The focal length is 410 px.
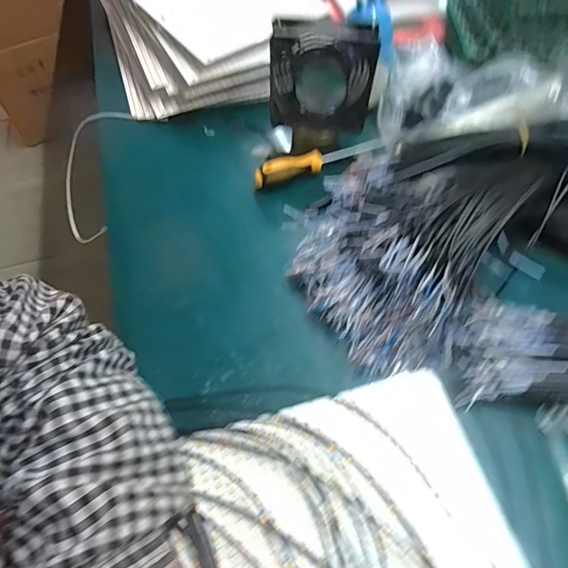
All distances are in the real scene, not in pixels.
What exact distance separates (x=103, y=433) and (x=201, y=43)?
1.986 ft

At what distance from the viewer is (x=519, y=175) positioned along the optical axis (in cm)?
41.0

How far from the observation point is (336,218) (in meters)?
0.426

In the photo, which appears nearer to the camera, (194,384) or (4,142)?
(194,384)

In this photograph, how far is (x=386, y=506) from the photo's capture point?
306 mm

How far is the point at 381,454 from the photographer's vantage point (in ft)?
1.078

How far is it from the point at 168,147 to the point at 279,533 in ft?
1.583

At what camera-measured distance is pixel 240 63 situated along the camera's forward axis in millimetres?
558

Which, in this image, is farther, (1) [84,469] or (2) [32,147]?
(2) [32,147]

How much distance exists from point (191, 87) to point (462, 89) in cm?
36.5

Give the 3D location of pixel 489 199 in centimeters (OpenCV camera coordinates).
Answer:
(20.0, -8.2, 39.8)

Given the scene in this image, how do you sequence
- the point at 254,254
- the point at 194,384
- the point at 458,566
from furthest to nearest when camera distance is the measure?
the point at 254,254 > the point at 194,384 > the point at 458,566

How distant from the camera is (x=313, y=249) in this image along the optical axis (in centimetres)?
43.0

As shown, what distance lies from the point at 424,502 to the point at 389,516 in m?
0.031

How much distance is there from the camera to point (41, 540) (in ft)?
0.790

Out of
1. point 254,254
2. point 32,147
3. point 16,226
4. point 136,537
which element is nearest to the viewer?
point 136,537

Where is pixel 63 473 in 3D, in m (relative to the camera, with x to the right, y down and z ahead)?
(-0.130, 0.112, 0.242)

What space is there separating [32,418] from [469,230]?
0.391 meters

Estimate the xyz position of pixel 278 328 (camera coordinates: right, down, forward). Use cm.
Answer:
(-0.5, 4.6, 42.2)

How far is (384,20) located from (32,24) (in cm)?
129.3

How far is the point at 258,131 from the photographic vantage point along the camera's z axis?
0.559m

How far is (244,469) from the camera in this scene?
0.322 metres

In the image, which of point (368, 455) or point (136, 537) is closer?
point (136, 537)
